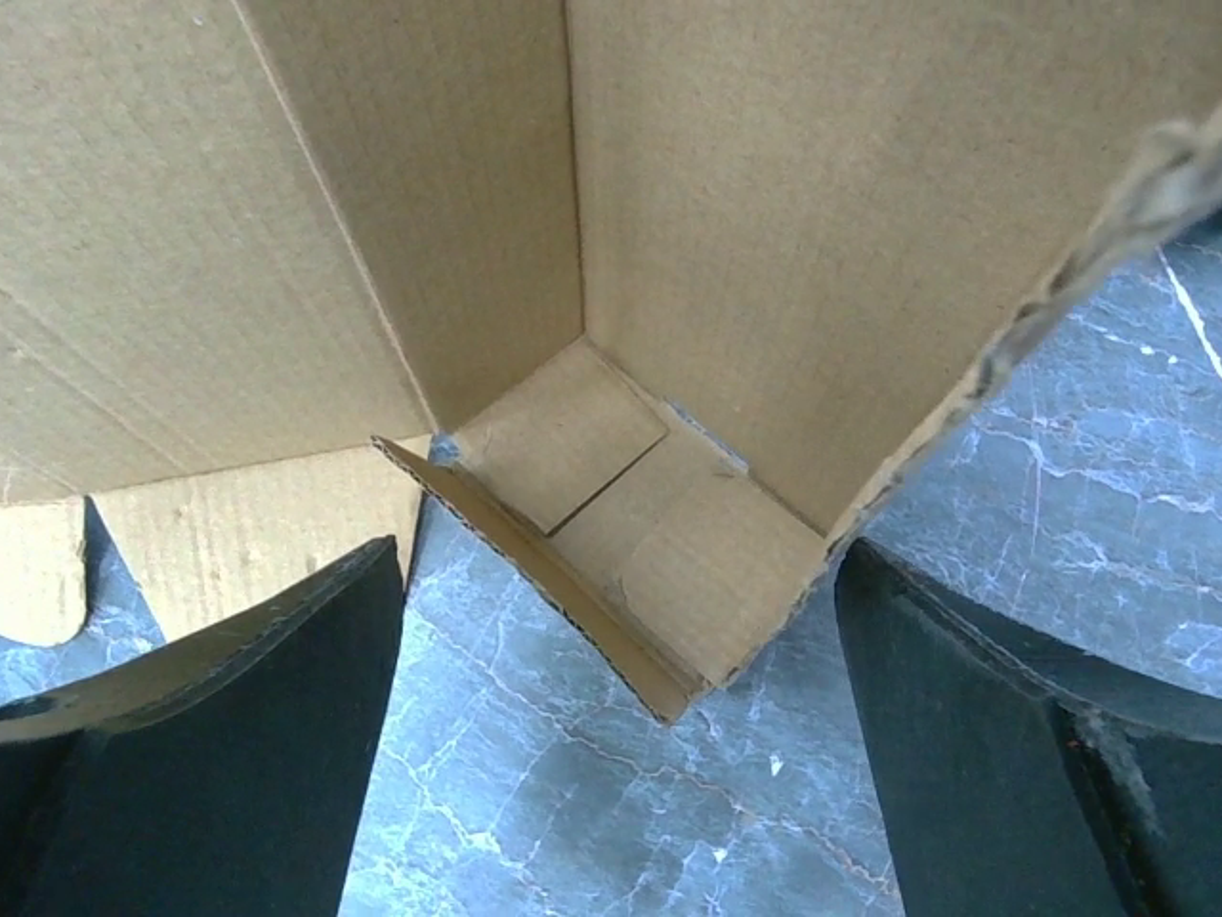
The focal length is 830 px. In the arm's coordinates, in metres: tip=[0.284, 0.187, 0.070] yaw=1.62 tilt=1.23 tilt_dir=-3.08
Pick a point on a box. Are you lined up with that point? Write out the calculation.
Box: pixel (667, 243)
Where the gripper would land if it went straight down: (625, 609)
Error right in the picture ≈ 0.010 m
Error up in the picture ≈ 0.060 m
Picture right, in the arm's axes = (cos(yaw), sin(yaw)) = (cos(1.62), sin(1.62)) = (-0.049, 0.999)
Picture up, in the arm's axes = (-sin(yaw), cos(yaw)) = (-0.999, -0.049)
Move = error right × picture right + error up × picture up = 0.010 × (-0.049, 0.999) + 0.060 × (-0.999, -0.049) = (-0.060, 0.007) m
Goal = tip + move = (0.284, 0.187) + (-0.060, 0.007) = (0.224, 0.194) m
Length of the move = √((-0.060)² + 0.007²) = 0.060 m
Lined up (within 0.02 m)? 0.060 ≥ 0.02, so no
